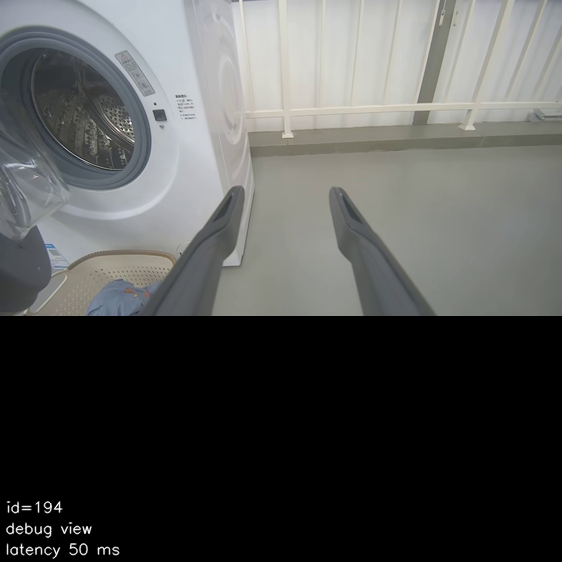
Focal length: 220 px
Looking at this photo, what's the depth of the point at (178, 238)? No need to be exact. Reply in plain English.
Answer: From where the picture was taken, the point at (178, 238) is about 53 cm away.
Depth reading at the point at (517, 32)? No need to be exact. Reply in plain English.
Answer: The estimated depth of the point at (517, 32) from the camera is 100 cm.
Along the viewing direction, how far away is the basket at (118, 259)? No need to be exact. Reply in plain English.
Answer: The basket at (118, 259) sits 51 cm from the camera.
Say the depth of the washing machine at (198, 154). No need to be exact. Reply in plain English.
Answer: The distance between the lens and the washing machine at (198, 154) is 43 cm.
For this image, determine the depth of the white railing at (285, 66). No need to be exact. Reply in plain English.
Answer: The range from the camera to the white railing at (285, 66) is 108 cm.
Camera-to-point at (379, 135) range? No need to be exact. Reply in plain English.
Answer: From where the picture was taken, the point at (379, 135) is about 120 cm away.
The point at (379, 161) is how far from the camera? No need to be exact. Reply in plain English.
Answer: The point at (379, 161) is at a depth of 107 cm.
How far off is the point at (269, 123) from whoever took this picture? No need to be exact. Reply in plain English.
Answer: The point at (269, 123) is at a depth of 130 cm.
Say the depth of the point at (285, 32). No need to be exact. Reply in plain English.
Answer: Measured from the camera, the point at (285, 32) is 102 cm away.
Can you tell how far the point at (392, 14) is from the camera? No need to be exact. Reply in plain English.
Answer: The point at (392, 14) lies at roughly 103 cm from the camera.
